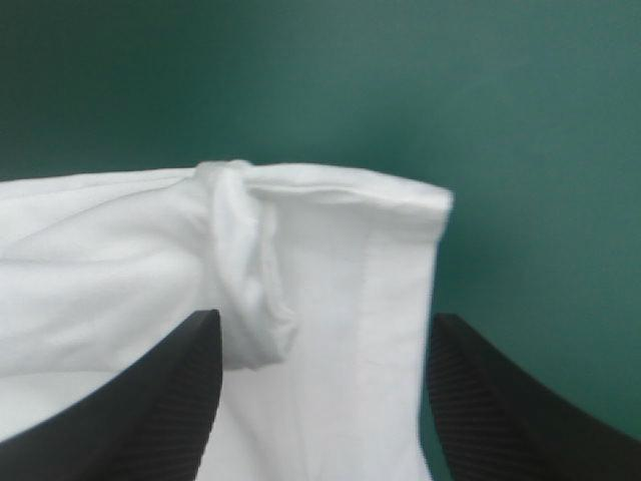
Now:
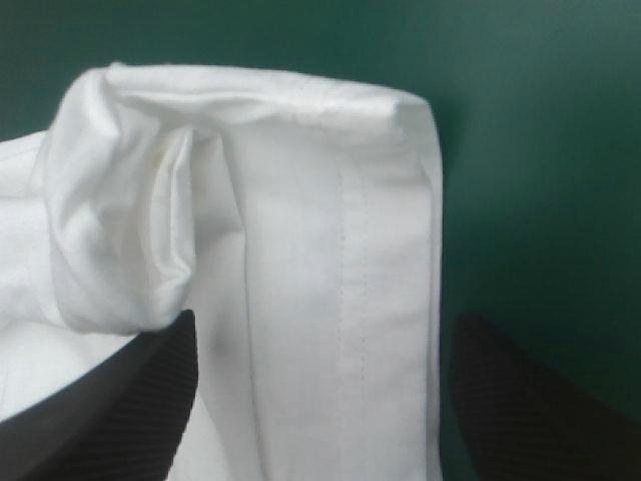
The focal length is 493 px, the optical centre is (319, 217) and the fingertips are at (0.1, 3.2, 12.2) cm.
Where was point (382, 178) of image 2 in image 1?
[405, 240]
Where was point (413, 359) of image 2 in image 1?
[408, 364]
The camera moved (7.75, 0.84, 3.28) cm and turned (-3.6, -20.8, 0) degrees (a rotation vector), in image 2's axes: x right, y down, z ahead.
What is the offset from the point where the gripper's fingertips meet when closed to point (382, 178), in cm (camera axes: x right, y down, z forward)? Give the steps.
In image 1: (405, 240)
Lens distortion: small
With the camera's turn undone = (405, 240) rotated by (3.6, 20.8, 0) degrees = (612, 210)
Parallax in x = 612 - 382 = 230 px
Pixels from centre = 612 - 319 = 293 px
Depth = (focal length * move right - pixels from centre * move ahead) / parallax = (493 * 7.75 - 293 * 3.28) / 230 = (3820.75 - 961.04) / 230 = 2859.71 / 230 = 12.4 cm
Right of the camera = (x - centre x) * depth / focal length = (382 - 319) * 12.4 / 493 = 1.6 cm
Down from the camera = (y - centre y) * depth / focal length = (178 - 217) * 12.4 / 493 = -1.0 cm
Offset = (right, down, depth) - fingertips = (1.6, -1.0, 12.4) - (0.1, 3.2, 12.2) = (1.5, -4.2, 0.2) cm
Would closing now pinch that exact spot? no
